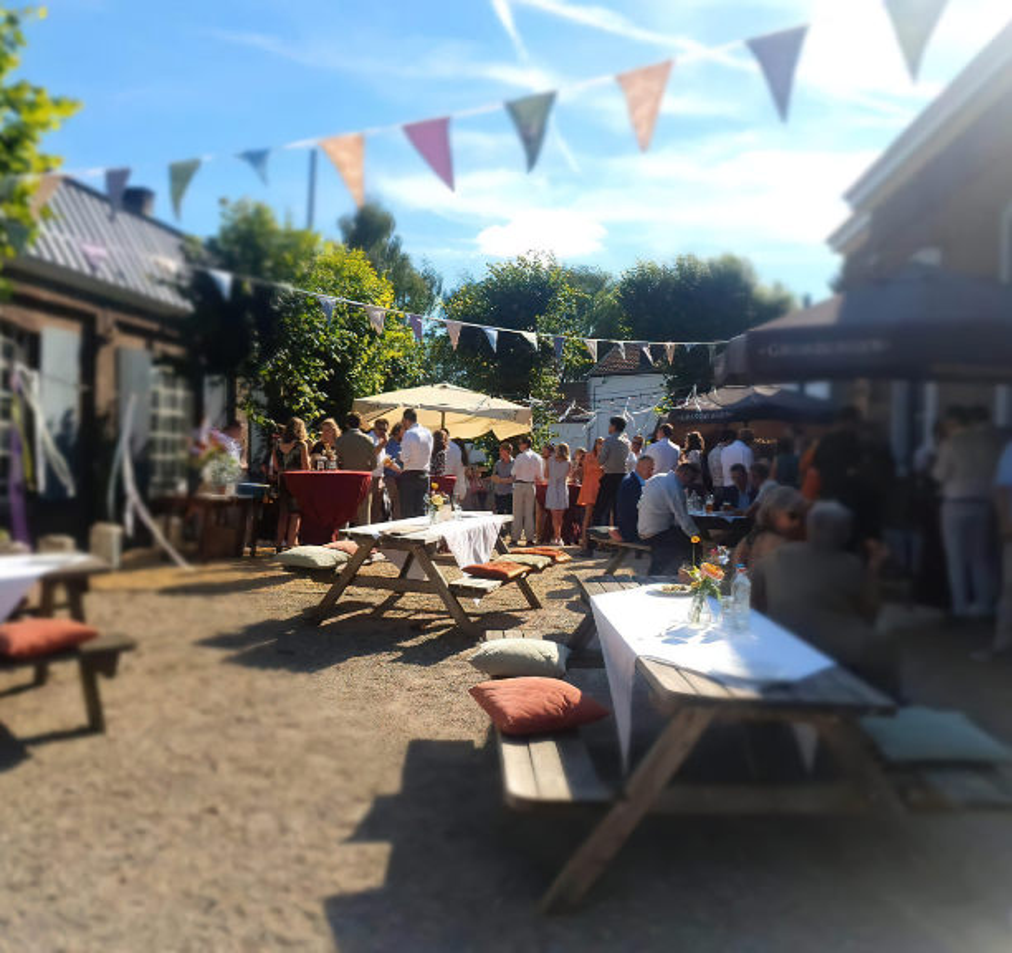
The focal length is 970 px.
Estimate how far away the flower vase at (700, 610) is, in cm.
369.1
